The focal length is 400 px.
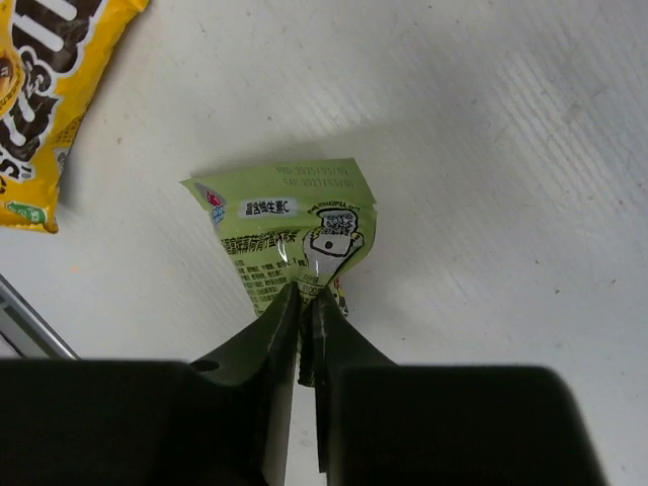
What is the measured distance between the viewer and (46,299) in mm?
228

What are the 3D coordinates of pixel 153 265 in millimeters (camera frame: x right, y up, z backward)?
(-84, -8, -193)

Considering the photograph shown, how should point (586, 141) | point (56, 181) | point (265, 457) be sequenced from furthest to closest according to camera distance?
point (56, 181), point (586, 141), point (265, 457)

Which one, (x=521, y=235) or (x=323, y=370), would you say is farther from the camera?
(x=521, y=235)

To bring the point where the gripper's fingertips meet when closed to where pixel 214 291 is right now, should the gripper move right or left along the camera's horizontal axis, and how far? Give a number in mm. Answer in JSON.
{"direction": "left", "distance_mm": 46}

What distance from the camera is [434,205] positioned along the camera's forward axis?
0.143 m

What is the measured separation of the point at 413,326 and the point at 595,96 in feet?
0.333

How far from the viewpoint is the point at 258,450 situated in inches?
2.47

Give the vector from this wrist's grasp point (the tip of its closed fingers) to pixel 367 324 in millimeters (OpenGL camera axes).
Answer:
(25, -16, -22)

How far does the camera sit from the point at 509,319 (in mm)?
152

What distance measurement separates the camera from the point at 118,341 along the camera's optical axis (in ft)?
0.737

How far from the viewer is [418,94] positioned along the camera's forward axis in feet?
0.425

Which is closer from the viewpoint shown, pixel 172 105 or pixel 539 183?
pixel 539 183

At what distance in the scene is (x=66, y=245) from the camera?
0.673 feet

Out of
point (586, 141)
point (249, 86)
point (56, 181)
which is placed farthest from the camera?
point (56, 181)

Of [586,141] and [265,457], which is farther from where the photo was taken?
[586,141]

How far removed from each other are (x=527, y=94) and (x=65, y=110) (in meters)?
0.164

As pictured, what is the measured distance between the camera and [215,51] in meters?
0.143

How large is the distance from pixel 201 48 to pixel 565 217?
5.54 inches

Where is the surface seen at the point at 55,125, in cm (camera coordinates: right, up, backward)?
(-10.4, 4.8, -15.1)

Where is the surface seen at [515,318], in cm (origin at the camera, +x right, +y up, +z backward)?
(7.4, -2.7, -15.1)

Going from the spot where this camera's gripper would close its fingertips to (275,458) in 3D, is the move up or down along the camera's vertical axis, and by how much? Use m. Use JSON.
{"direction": "down", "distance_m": 0.025}

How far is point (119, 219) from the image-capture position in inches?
7.38

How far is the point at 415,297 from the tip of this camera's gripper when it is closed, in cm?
4.4

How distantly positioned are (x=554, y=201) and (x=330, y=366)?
102 mm

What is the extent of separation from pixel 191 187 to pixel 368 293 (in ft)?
0.275

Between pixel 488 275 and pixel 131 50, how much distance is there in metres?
0.162
